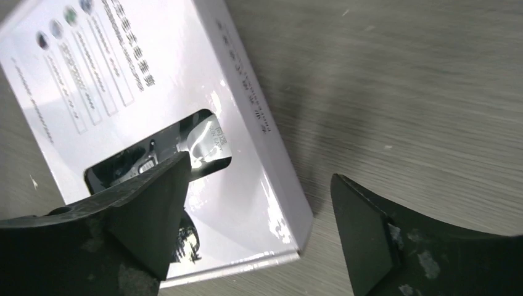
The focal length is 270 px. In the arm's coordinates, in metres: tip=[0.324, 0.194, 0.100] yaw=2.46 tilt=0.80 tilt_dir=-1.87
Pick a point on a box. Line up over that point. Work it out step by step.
Box: at (129, 73)
Where the gripper would land: (278, 164)
Error right in the image ≈ -0.111 m
Error up in the image ≈ 0.063 m
Image right, in the arm's axes = (cos(yaw), sin(yaw)) = (cos(2.46), sin(2.46)) = (-0.777, 0.630)
Image up, in the arm's axes = (-sin(yaw), cos(yaw)) = (-0.630, -0.777)
Move = error right · image right + error up · image up = -0.111 · (-0.777, 0.630) + 0.063 · (-0.630, -0.777) = (0.047, -0.119) m
Goal = tip + move = (0.324, 0.194) + (0.047, -0.119) = (0.371, 0.075) m
Length of the move = √(0.047² + (-0.119)²) = 0.128 m
Lined up before the move (within 0.02 m)? 0.128 ≥ 0.02, so no
